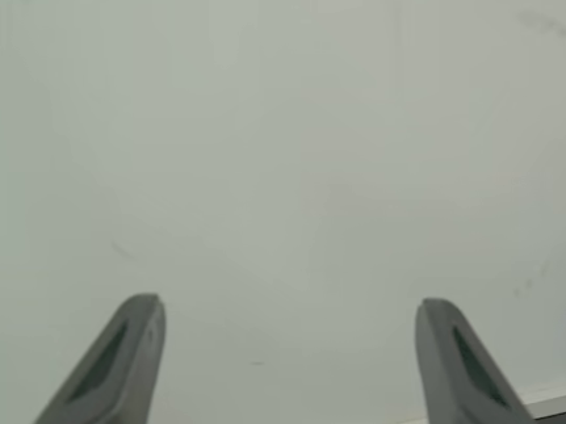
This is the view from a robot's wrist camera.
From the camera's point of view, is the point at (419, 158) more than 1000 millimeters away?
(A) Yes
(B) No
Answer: B
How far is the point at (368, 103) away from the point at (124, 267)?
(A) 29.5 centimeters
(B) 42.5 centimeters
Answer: A
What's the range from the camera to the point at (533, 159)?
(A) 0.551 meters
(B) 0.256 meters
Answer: A
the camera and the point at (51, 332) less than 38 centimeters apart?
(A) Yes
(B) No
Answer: B
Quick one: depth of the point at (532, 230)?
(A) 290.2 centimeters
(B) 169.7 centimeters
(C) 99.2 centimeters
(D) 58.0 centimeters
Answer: D
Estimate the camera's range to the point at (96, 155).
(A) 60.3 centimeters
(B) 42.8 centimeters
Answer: A
